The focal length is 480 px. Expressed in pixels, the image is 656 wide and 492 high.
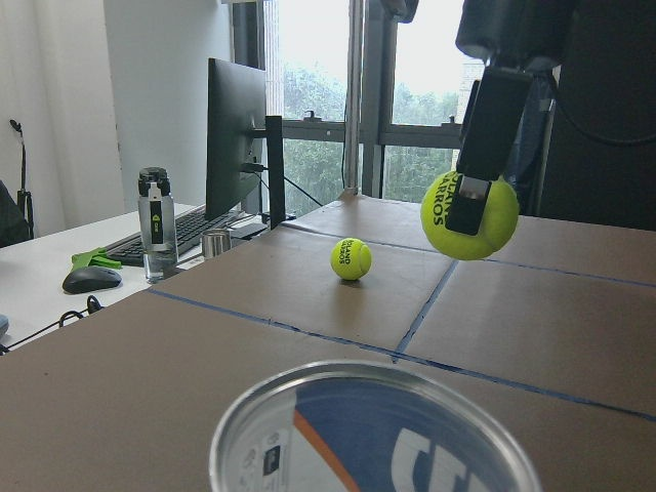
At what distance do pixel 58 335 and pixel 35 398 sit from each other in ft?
0.44

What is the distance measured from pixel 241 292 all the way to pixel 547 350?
433 millimetres

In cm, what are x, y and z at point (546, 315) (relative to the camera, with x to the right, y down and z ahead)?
(31.3, 9.5, 68.3)

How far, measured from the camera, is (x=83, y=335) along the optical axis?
0.59 metres

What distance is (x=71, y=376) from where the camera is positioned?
19.92 inches

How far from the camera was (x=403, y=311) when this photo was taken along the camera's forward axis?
687 mm

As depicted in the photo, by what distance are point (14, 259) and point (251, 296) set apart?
777mm

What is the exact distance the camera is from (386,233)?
1.07 m

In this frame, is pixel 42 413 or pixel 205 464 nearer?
pixel 205 464

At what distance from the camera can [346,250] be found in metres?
0.78

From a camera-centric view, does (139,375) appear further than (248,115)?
No

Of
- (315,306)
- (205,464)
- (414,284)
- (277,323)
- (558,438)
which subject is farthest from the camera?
(414,284)

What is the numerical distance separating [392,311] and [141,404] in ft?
1.17

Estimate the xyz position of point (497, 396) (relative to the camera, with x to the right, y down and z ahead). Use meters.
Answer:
(0.174, 0.152, 0.492)

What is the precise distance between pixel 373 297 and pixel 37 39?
2577mm

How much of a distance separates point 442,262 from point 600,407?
0.43m

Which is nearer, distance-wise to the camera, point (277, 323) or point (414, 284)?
point (277, 323)

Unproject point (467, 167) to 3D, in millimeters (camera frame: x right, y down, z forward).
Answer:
(98, -57, 334)

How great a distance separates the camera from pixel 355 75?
135.8 cm

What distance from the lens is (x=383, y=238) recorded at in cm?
103.0

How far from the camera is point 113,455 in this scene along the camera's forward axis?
1.306 feet

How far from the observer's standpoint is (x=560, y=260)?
91.3cm

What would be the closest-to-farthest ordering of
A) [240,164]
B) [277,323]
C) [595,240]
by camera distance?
1. [277,323]
2. [595,240]
3. [240,164]
